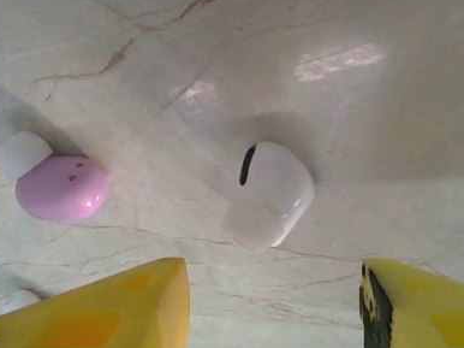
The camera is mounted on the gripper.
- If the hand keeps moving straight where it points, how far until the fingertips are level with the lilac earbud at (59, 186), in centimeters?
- Around 2.1cm.
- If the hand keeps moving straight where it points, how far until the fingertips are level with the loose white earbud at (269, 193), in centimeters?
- Around 1.6cm.
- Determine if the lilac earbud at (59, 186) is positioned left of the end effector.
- Yes.
